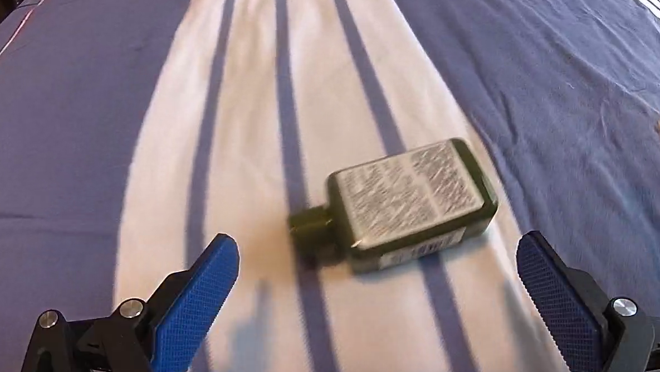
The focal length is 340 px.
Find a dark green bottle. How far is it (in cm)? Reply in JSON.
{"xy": [396, 209], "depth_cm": 12.6}
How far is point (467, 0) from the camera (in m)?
0.297
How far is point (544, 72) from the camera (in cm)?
23.1
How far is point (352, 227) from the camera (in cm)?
12.3
